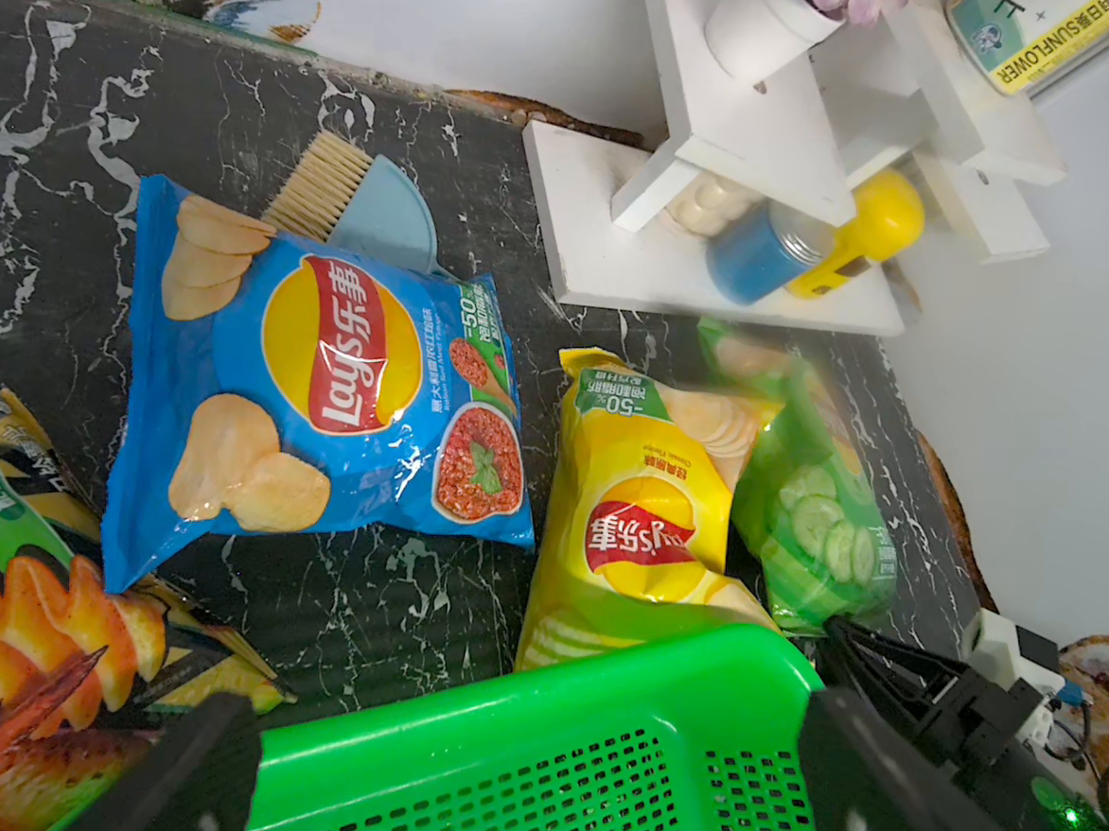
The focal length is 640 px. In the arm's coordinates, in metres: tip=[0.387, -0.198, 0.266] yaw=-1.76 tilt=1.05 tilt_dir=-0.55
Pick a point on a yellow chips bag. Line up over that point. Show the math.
Yellow chips bag: at (627, 582)
Where the gripper would land: (247, 721)
Gap right in the picture ≈ 0.169 m
Gap up in the picture ≈ 0.061 m
Picture right, in the arm's axes = (cos(yaw), sin(yaw)) = (cos(-1.76), sin(-1.76)) = (-0.188, -0.982)
Picture up, in the arm's axes = (-sin(yaw), cos(yaw)) = (0.982, -0.188)
Move = gap right * picture right + gap up * picture up = 0.169 * (-0.188, -0.982) + 0.061 * (0.982, -0.188) = (0.028, -0.177) m
New position = tip + move = (0.387, -0.198) + (0.028, -0.177) = (0.415, -0.375) m
Length of the move = sqrt(0.028^2 + (-0.177)^2) = 0.179 m
Lined up before the move (within 0.02 m)? 0.179 >= 0.02, so no
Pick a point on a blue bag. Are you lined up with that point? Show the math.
Blue bag: at (369, 354)
Where the gripper would land: (247, 721)
Gap right in the picture ≈ 0.014 m
Gap up in the picture ≈ 0.142 m
Picture right, in the arm's axes = (cos(yaw), sin(yaw)) = (cos(-1.76), sin(-1.76)) = (-0.188, -0.982)
Picture up, in the arm's axes = (-sin(yaw), cos(yaw)) = (0.982, -0.188)
Move = gap right * picture right + gap up * picture up = 0.014 * (-0.188, -0.982) + 0.142 * (0.982, -0.188) = (0.137, -0.040) m
New position = tip + move = (0.387, -0.198) + (0.137, -0.040) = (0.524, -0.238) m
Length of the move = sqrt(0.137^2 + (-0.040)^2) = 0.143 m
Lined up (within 0.02 m)? 0.143 >= 0.02, so no
